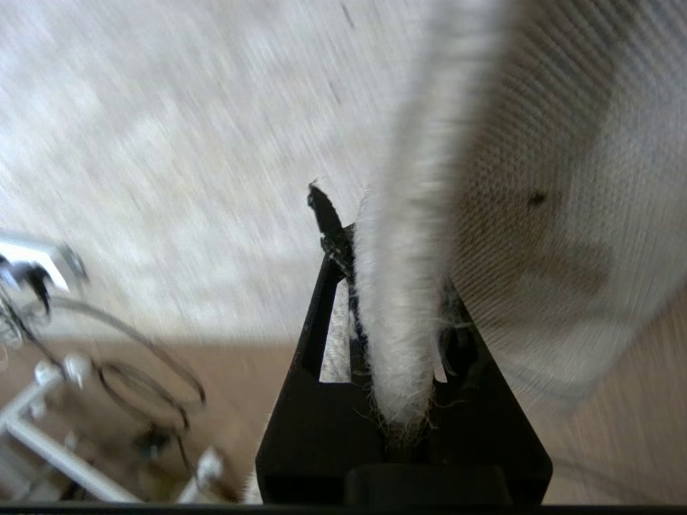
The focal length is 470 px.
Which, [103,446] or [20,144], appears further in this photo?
[103,446]

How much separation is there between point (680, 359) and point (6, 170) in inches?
29.47

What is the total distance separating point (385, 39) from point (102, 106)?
0.293 meters

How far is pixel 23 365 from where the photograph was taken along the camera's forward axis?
1.114m

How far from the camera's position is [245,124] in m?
0.374

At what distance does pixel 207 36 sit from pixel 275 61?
0.057 metres

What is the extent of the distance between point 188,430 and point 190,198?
0.615 meters

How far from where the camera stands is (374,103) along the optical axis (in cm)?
31.6

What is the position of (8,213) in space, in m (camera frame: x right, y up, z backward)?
(-0.482, 0.063, -0.658)

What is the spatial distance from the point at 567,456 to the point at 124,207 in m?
0.541

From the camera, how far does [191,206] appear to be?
0.468m

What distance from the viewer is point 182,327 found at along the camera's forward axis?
0.639 meters

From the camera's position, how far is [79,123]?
1.526ft

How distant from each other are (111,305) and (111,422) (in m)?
0.574

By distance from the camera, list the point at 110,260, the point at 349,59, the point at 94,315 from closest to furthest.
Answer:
the point at 349,59 < the point at 110,260 < the point at 94,315

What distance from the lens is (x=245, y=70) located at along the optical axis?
344 millimetres

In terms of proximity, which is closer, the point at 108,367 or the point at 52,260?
the point at 52,260

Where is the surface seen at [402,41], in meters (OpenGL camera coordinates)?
(0.036, 0.131, -0.284)

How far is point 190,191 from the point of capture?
17.94 inches

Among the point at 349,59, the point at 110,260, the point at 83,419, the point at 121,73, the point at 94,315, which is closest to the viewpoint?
the point at 349,59

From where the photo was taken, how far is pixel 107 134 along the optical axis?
17.96 inches

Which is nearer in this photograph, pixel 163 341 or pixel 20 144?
pixel 20 144

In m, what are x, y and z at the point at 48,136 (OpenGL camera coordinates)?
(-0.323, 0.133, -0.502)
